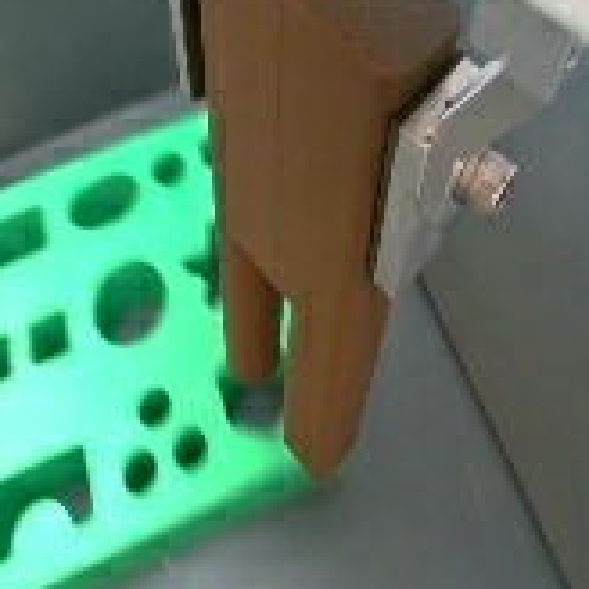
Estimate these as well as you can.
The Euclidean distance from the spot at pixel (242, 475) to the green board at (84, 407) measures four inches.
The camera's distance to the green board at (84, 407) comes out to fourteen inches.
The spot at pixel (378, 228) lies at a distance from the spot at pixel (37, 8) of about seventeen inches.
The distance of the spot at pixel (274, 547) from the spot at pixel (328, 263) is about eleven inches.
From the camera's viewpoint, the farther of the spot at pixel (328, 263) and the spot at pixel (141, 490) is the spot at pixel (141, 490).
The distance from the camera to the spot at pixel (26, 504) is fourteen inches.
